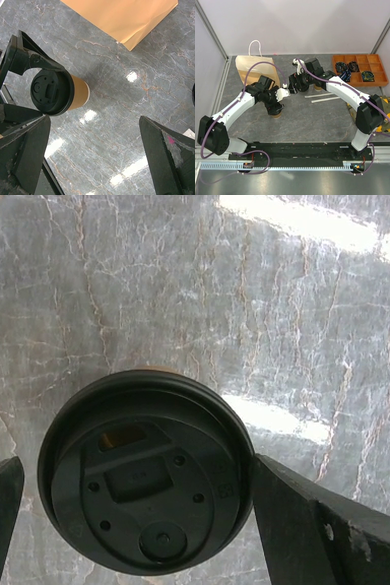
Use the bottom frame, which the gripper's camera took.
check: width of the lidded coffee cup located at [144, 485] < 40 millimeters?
no
